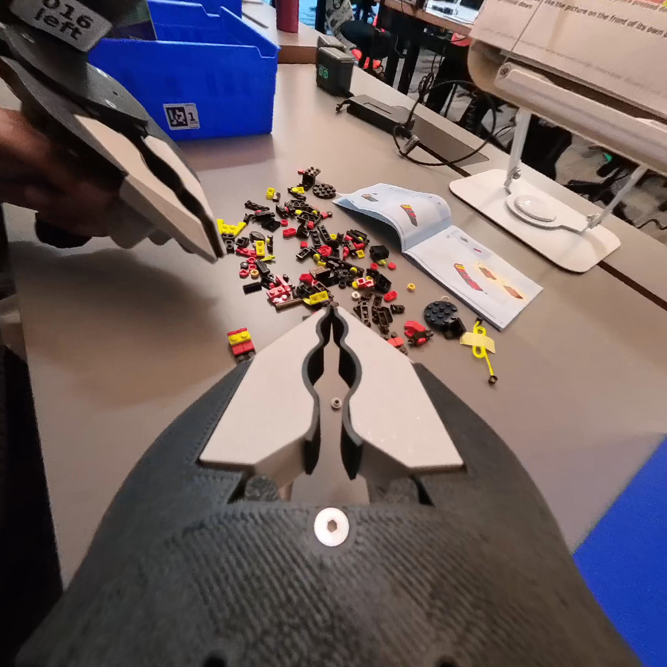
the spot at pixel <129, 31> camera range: 355 mm
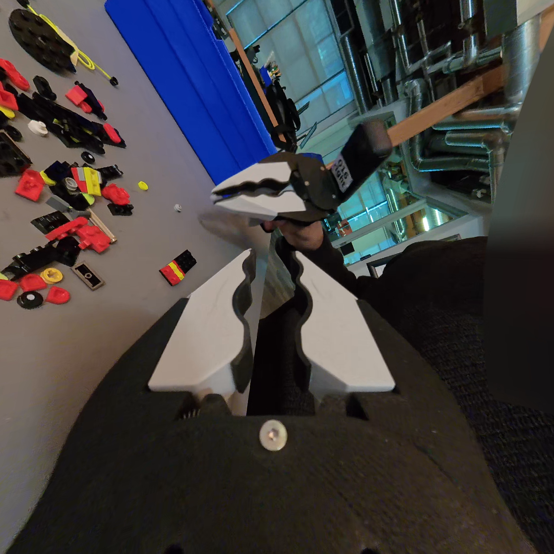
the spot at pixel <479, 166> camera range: 2496 mm
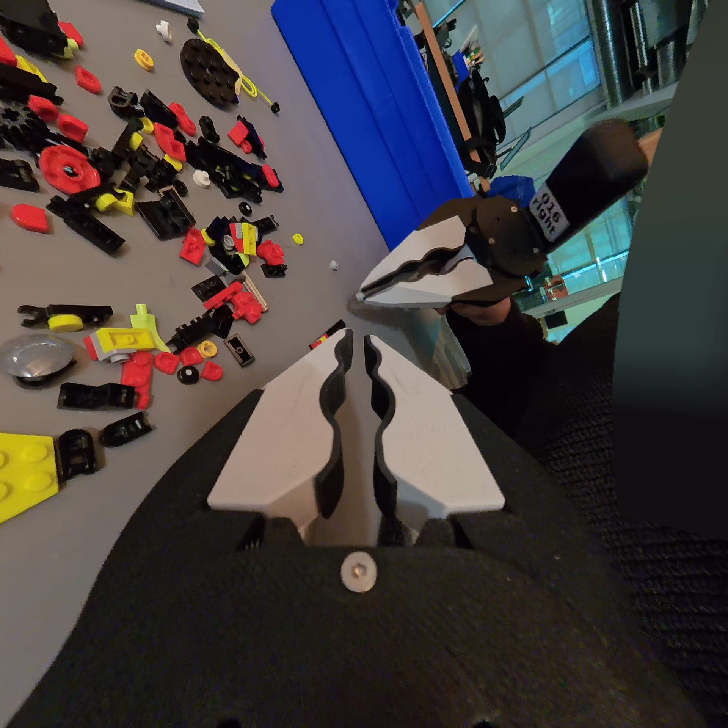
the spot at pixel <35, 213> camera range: 102 mm
